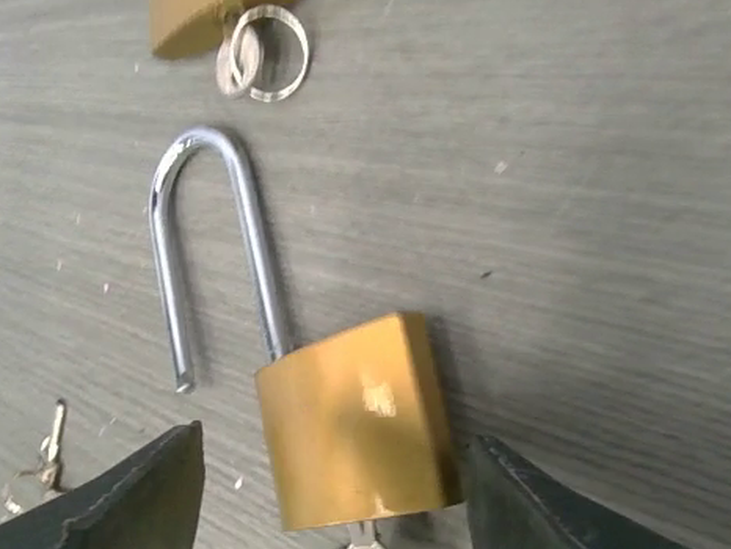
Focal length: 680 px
> If I wanted my jaws lined up with the padlock @ x=358, y=438, how far would I slide sideways in cm? Answer in a sentence.
It's 0.7 centimetres right.
